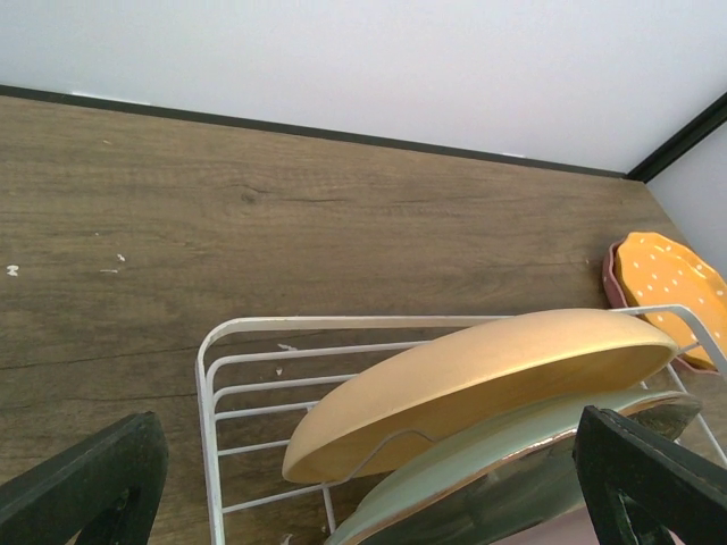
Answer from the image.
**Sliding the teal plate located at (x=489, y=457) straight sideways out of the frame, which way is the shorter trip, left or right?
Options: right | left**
right

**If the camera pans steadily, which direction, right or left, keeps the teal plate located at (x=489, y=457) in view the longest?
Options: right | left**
right

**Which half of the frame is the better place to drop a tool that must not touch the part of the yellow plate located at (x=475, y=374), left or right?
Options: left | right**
left

